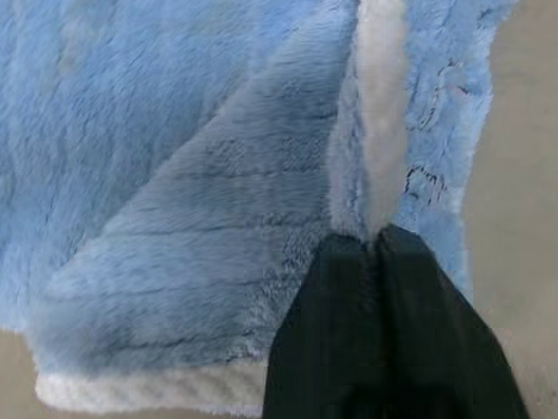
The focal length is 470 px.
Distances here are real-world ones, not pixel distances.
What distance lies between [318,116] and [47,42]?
0.256ft

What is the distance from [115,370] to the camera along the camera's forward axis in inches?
4.11

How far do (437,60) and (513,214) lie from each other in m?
0.049

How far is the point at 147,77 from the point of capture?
124 millimetres

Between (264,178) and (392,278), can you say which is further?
(264,178)

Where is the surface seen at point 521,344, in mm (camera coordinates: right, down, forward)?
(63, 35, 118)

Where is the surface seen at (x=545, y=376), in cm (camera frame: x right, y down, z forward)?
(6.8, 4.3, 11.5)

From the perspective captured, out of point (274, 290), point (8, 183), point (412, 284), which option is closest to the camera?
point (412, 284)

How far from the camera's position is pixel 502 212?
12.8cm

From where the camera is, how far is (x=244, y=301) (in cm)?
9.7

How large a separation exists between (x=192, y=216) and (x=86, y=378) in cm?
4.2

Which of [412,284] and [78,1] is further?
[78,1]

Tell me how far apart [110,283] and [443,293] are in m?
0.072

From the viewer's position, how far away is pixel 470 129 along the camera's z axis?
0.121 meters

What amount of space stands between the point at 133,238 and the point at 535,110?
0.398 ft

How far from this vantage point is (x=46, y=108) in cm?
12.5

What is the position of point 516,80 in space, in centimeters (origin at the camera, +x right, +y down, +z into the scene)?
(7.5, -4.1, 14.2)

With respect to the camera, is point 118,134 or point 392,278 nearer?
point 392,278

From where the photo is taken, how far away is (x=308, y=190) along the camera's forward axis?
0.102 metres

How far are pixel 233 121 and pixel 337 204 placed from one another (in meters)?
0.035

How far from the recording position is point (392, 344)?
0.210ft

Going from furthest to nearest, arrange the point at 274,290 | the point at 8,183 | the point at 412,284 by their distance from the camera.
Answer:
the point at 8,183, the point at 274,290, the point at 412,284

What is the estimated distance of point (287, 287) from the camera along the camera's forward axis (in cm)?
9.5
